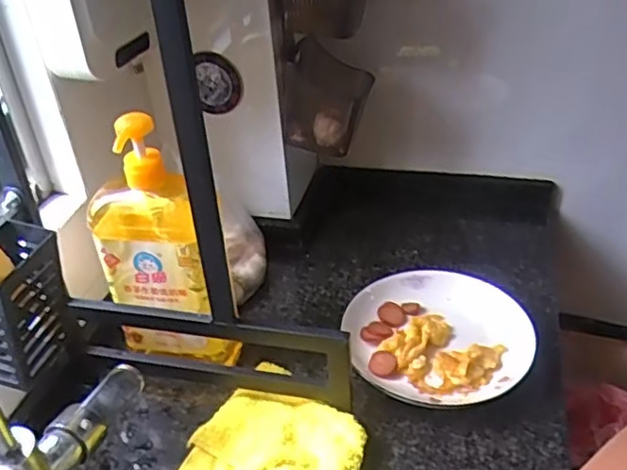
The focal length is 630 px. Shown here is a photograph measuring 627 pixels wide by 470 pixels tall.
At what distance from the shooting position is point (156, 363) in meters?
0.625

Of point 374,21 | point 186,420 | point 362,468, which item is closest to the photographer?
point 362,468

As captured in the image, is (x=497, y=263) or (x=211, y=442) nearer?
(x=211, y=442)

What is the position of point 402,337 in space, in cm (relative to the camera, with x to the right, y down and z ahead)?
(9.4, 10.8, 66.4)

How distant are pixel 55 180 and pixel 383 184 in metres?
0.456

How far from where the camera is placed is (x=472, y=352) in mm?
633

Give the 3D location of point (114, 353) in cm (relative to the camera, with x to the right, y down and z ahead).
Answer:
(-20.2, 12.0, 64.1)

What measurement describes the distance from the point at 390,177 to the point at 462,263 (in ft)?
0.642

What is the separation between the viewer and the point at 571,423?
792mm

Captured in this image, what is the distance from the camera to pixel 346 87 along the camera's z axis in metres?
0.791

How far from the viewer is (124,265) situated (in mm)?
595

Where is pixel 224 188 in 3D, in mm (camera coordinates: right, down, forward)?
(-111, -58, 785)

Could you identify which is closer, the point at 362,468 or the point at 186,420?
the point at 362,468

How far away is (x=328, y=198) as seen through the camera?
92.0 cm

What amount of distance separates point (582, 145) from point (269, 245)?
0.445 meters

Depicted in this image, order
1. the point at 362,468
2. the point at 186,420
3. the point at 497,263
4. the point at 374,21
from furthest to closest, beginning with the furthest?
the point at 374,21, the point at 497,263, the point at 186,420, the point at 362,468

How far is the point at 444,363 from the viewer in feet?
2.074

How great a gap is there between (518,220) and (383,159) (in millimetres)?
207

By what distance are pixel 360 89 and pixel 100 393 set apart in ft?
1.522

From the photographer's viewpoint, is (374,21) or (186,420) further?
(374,21)

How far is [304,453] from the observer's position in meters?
0.560

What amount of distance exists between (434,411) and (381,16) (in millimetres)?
798

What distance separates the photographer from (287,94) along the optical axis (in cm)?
77.4
